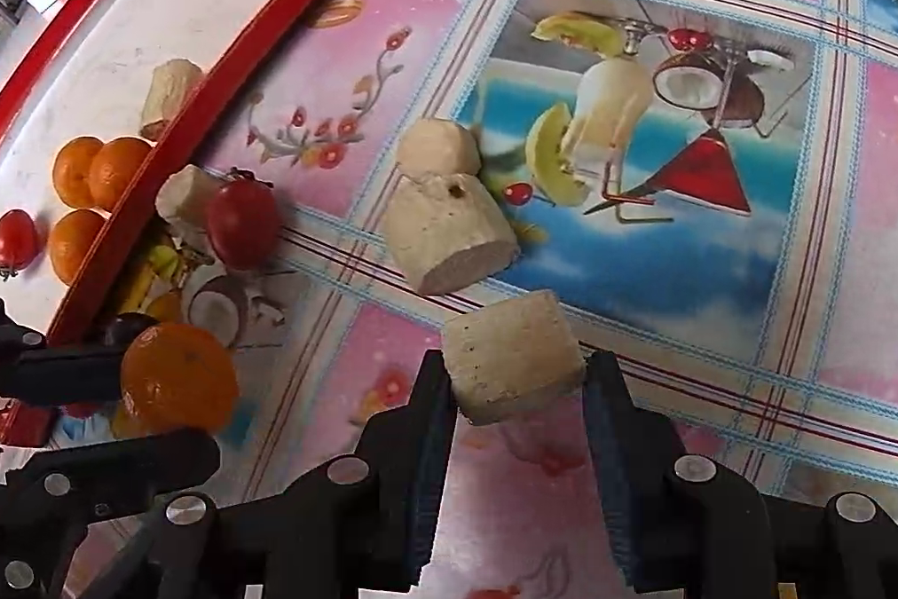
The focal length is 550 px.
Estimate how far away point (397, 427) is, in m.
0.091
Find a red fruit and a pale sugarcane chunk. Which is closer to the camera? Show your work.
Red fruit: pixel (242, 214), depth ≈ 17.7 cm
Pale sugarcane chunk: pixel (508, 354), depth ≈ 11.2 cm
Compare the depths: 11.2 < 17.7
Closer: pale sugarcane chunk
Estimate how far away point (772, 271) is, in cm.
15.8
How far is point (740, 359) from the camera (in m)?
0.150
